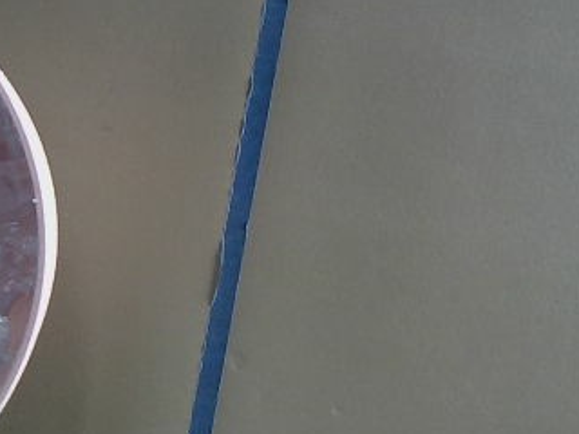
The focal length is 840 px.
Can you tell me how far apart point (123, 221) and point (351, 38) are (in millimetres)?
127

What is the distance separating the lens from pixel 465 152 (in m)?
0.364

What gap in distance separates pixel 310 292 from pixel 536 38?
0.487 ft

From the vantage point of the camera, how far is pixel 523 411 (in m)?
0.373

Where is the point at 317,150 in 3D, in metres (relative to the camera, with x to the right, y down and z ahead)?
(0.012, -0.029, 0.364)

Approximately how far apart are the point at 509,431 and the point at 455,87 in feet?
0.505

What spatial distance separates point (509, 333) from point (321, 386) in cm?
8.6

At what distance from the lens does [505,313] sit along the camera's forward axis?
14.55 inches

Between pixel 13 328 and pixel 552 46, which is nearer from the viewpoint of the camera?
pixel 13 328

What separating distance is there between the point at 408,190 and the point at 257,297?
8.1 centimetres

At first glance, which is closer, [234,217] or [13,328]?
[13,328]

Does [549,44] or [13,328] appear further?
[549,44]

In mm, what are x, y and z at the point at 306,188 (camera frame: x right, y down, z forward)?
(8, -12, 366)

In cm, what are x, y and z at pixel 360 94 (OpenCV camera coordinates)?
(3.1, -5.3, 36.2)

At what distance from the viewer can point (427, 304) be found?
0.369 m

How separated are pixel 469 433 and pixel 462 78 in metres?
0.157

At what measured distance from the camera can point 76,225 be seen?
36.7 cm

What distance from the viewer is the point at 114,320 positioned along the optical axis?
14.56 inches

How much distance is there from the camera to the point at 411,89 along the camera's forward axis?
1.188 feet

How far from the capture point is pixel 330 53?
36.1cm

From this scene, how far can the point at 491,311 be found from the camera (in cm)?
37.0
